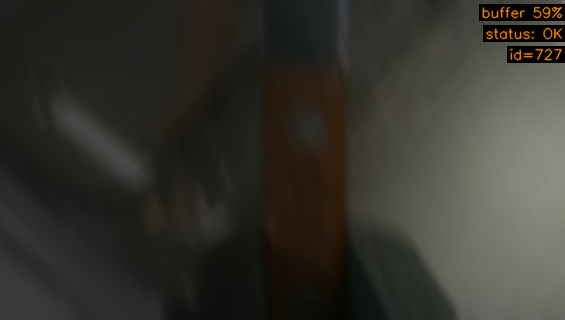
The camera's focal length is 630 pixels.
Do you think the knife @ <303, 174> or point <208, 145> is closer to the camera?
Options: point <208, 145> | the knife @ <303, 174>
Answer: the knife @ <303, 174>
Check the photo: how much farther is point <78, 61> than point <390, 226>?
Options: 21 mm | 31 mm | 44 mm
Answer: 44 mm
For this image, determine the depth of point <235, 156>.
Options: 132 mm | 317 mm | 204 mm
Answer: 204 mm
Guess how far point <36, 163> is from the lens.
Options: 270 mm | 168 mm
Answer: 168 mm
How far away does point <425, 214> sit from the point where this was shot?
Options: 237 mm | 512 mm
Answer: 237 mm
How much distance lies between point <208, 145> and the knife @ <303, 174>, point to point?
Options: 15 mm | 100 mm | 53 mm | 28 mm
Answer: 100 mm
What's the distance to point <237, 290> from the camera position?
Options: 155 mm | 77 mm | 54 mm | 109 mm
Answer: 77 mm
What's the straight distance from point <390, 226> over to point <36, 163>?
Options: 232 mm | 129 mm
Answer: 129 mm
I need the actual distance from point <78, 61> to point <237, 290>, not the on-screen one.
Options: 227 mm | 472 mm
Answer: 227 mm
